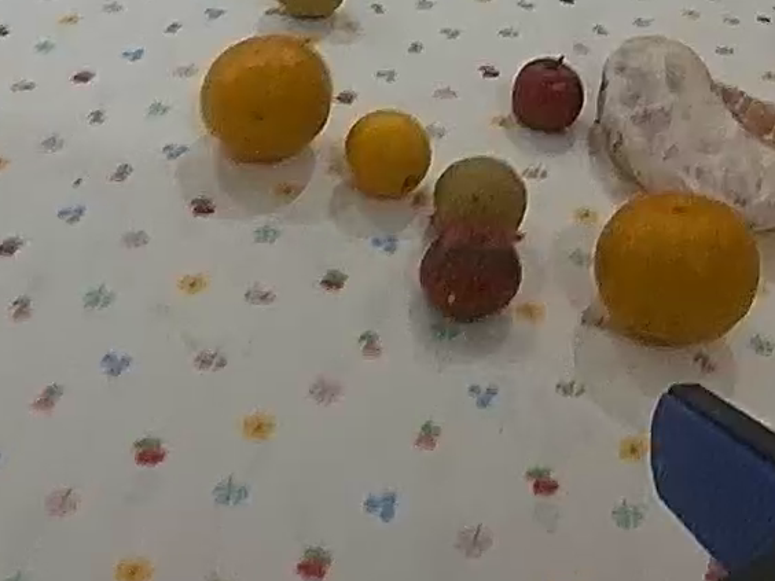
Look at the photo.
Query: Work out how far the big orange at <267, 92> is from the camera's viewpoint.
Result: About 29.6 cm from the camera.
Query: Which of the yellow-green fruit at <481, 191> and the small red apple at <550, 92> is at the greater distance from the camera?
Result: Farther: the small red apple
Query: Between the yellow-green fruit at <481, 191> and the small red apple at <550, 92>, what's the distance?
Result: 6.9 cm
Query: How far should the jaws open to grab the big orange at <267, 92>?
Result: Roughly 3.9 cm.
